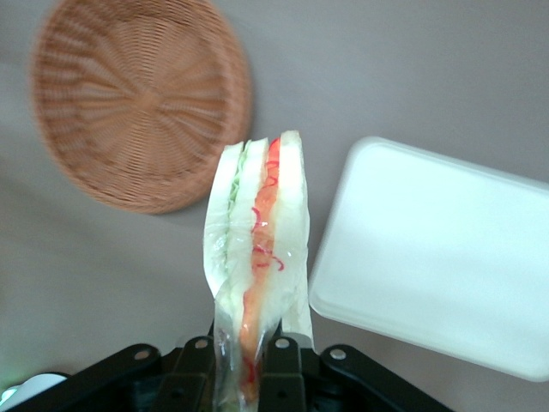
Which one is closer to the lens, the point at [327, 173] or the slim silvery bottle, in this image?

This photo doesn't show any slim silvery bottle.

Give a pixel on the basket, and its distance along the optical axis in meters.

[137, 95], 0.457 meters

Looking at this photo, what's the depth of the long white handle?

I can't see the long white handle here.

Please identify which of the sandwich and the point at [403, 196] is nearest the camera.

The nearer one is the sandwich.

